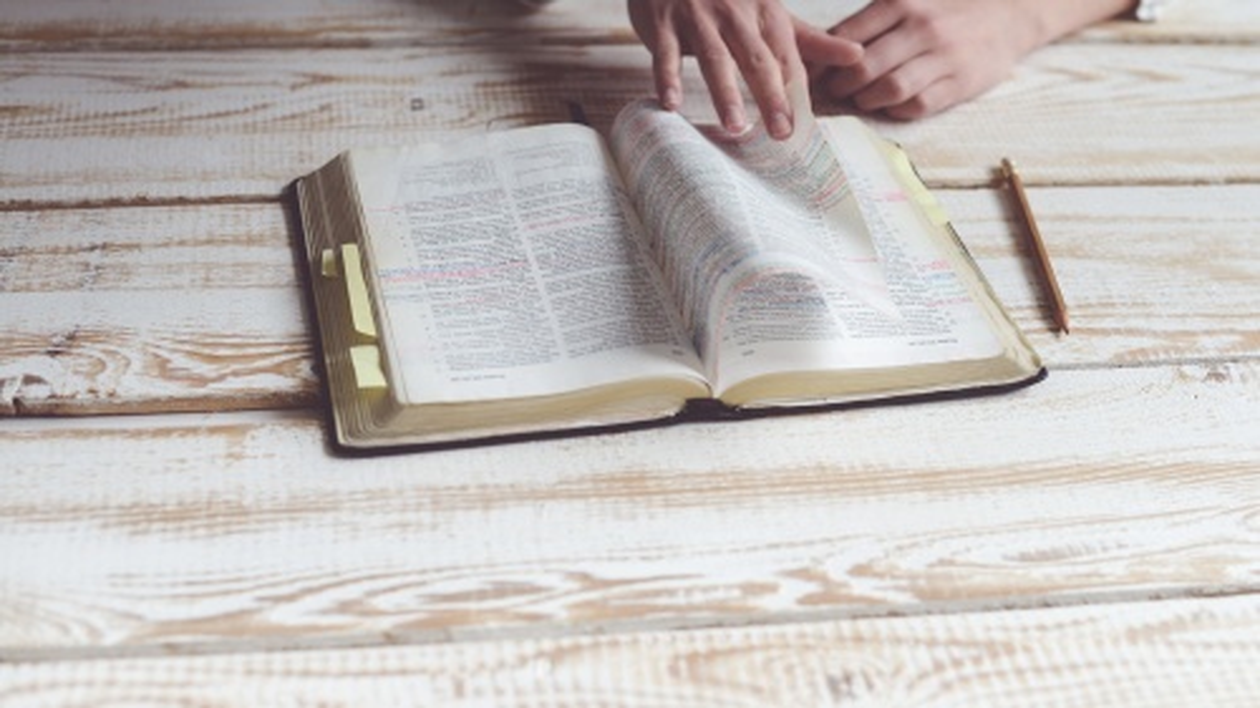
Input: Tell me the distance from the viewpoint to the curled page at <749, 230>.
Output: 98.0 centimeters
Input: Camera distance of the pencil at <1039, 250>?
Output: 109.2 centimeters
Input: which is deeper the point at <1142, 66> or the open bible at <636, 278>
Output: the point at <1142, 66>
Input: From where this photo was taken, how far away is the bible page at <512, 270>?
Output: 101.8 centimeters
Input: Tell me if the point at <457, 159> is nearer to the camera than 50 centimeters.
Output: no
